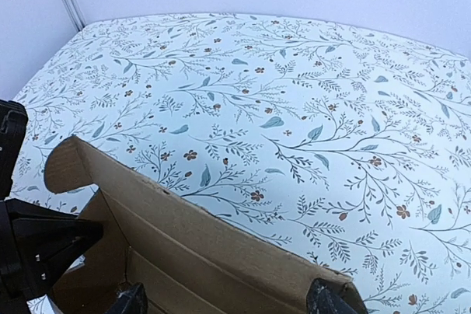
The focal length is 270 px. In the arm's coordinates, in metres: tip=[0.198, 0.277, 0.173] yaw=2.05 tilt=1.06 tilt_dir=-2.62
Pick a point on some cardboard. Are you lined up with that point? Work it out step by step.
Cardboard: at (225, 288)
Spot straight below the gripper: (237, 309)
Gap right in the image ~ -0.007 m
Gap up in the image ~ 0.014 m
Image right, in the arm's axes = (cos(yaw), sin(yaw)) = (cos(2.05), sin(2.05)) = (-0.461, 0.887)
Image up, in the arm's axes = (-sin(yaw), cos(yaw)) = (-0.887, -0.461)
Move = gap right * image right + gap up * image up = -0.007 * (-0.461, 0.887) + 0.014 * (-0.887, -0.461) = (-0.009, -0.013) m
New position = tip + move = (0.198, 0.277) + (-0.009, -0.013) = (0.189, 0.264) m
Distance to move = sqrt((-0.009)**2 + (-0.013)**2) = 0.016 m
Lined up (within 0.02 m)? 0.016 < 0.02, so yes
